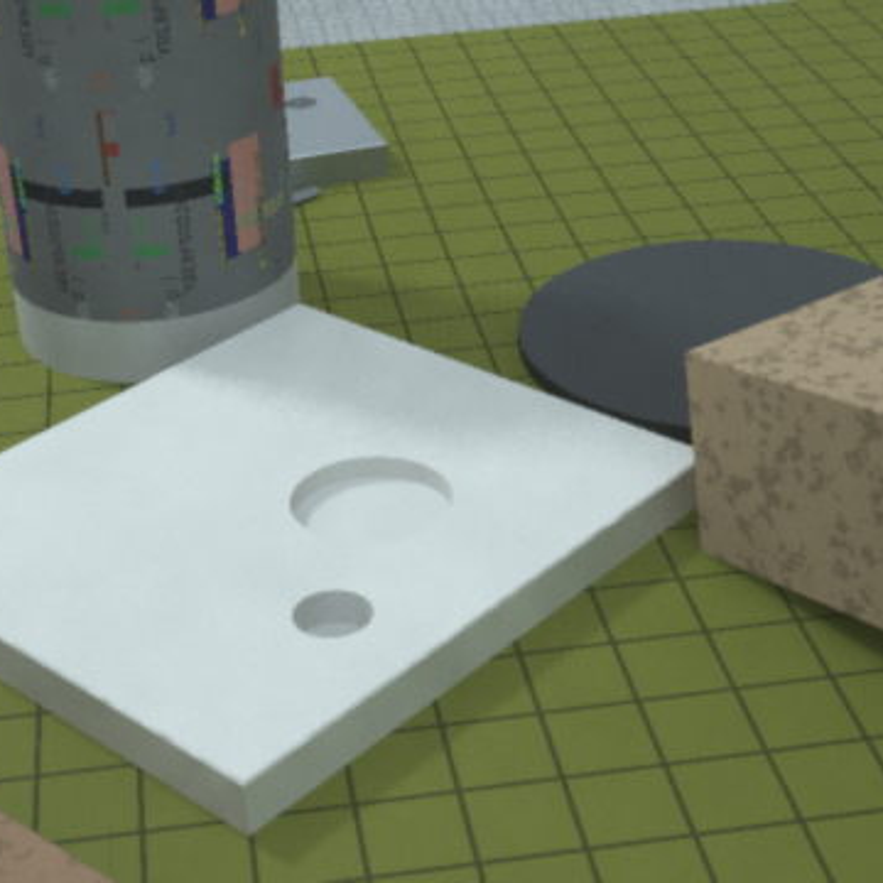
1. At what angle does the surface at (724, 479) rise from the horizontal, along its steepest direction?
~90 deg.
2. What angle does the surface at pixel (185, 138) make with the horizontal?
~90 deg.
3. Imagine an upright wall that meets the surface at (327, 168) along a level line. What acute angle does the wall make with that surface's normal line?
~90 deg.
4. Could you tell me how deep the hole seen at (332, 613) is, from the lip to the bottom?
~0.7cm.
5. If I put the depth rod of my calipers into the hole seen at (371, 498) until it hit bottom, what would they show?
~0.5cm.
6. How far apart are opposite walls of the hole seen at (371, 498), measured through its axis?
~3.1cm.
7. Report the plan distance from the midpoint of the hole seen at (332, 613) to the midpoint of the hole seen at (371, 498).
~3.7cm.
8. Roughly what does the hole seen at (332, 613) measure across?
~1.4cm.
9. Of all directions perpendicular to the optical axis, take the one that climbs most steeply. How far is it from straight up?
~30 deg.
